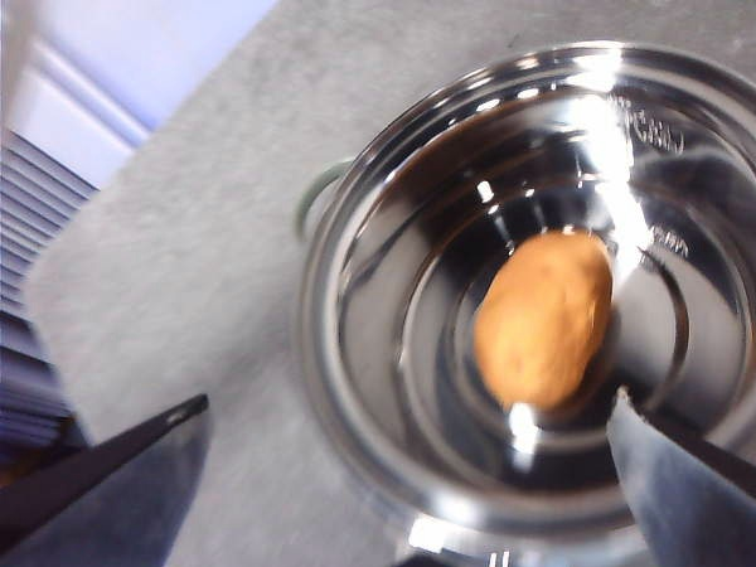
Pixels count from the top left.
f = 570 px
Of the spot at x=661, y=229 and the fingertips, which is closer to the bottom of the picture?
the fingertips
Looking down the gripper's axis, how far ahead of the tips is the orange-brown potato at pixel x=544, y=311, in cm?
13.4 centimeters
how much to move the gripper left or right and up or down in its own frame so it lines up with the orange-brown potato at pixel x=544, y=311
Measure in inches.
right: 2.5 inches, down: 1.2 inches
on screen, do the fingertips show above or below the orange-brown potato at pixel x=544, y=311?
below
